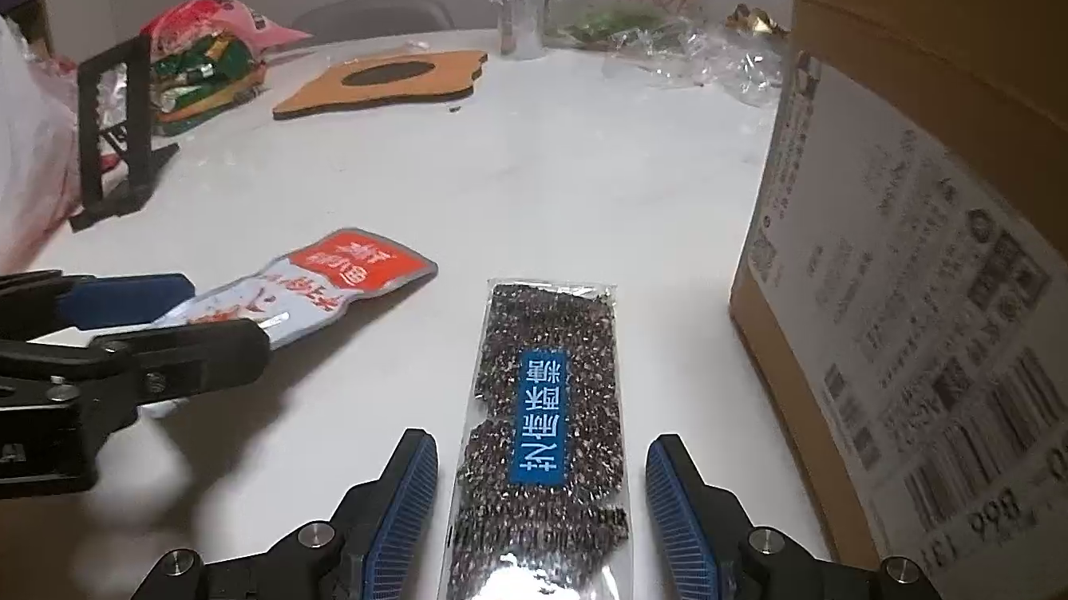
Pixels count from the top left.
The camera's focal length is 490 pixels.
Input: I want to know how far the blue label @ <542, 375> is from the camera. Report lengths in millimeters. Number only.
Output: 144
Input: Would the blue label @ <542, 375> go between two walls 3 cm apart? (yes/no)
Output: Yes.
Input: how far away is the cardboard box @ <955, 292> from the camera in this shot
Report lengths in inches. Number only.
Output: 2.4
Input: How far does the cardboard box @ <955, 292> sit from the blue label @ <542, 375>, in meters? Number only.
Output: 0.111
